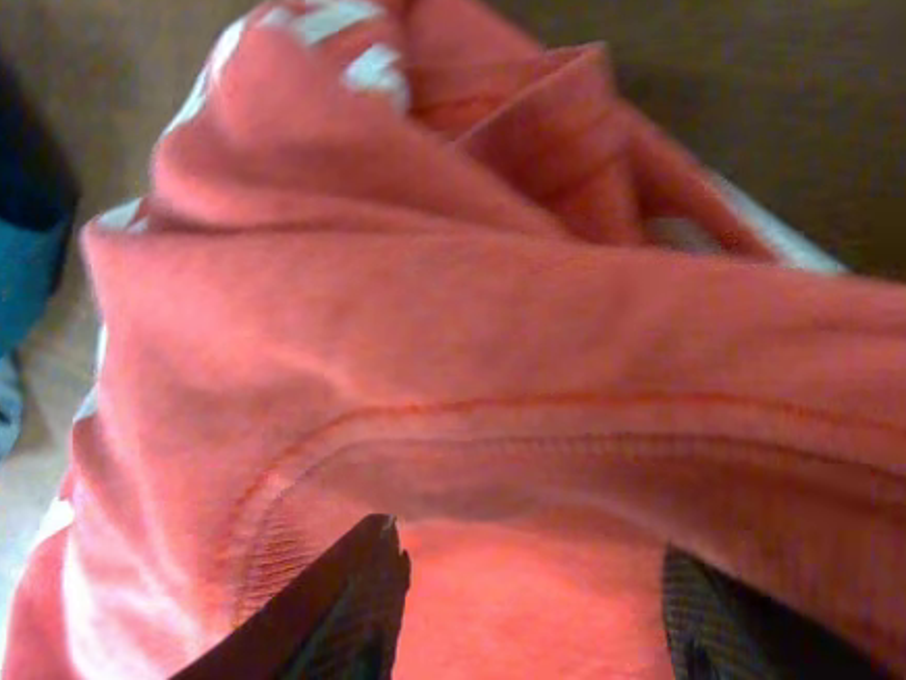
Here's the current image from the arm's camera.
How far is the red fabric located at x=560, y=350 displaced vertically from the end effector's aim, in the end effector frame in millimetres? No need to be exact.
34 mm up
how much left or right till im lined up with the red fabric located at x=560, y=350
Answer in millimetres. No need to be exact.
3 mm right
